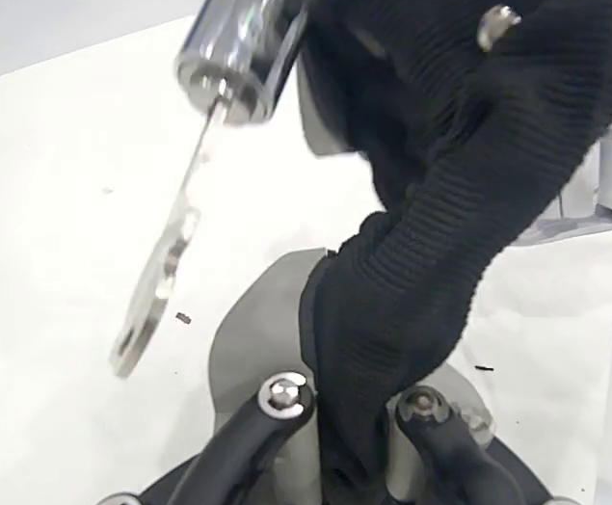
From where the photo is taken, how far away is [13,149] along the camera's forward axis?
38.4 cm

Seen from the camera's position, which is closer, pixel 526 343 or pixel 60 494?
pixel 60 494

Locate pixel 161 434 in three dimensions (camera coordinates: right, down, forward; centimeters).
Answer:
(-8.0, 10.0, 25.3)

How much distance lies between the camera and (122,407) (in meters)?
0.26

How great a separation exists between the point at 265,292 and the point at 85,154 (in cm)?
34.6

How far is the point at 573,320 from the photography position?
0.38 m

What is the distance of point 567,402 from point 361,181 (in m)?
0.26

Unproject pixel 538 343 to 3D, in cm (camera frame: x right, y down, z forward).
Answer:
(18.6, 7.2, 35.1)

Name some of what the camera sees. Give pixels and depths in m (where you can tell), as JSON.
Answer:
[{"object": "chrome cylinder", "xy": [245, 35], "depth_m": 0.078}, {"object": "key", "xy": [164, 258]}]

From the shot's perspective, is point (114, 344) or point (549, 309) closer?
point (114, 344)

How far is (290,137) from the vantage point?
0.48 metres

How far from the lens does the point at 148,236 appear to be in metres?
0.35

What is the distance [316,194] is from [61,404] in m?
0.26

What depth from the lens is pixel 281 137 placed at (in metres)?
0.48

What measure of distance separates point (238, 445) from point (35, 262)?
29.1cm

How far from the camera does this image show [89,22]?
1768 mm

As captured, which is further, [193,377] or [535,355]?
[535,355]

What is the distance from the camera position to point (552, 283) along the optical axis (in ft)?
1.32
